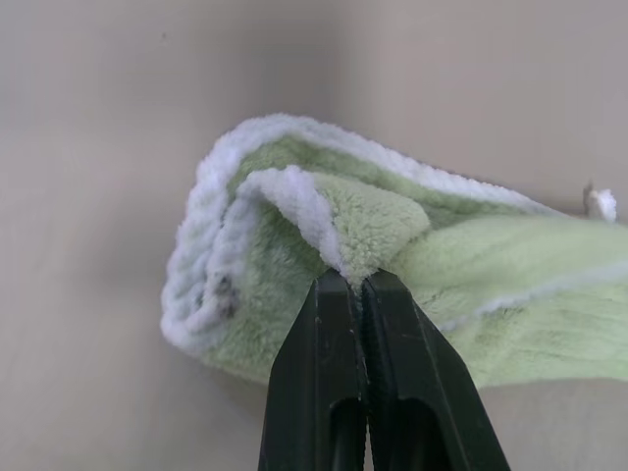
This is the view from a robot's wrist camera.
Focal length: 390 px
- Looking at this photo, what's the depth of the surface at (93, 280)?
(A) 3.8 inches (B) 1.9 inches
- (A) 3.8 inches
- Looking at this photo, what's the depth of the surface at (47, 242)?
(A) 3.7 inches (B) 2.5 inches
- (A) 3.7 inches
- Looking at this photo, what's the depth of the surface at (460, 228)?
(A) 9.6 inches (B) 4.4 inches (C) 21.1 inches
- (B) 4.4 inches
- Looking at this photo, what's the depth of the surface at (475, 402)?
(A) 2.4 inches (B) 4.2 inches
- (A) 2.4 inches
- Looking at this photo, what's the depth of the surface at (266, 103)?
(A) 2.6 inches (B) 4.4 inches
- (B) 4.4 inches
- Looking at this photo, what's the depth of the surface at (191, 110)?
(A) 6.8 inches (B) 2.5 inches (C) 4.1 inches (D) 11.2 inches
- (C) 4.1 inches
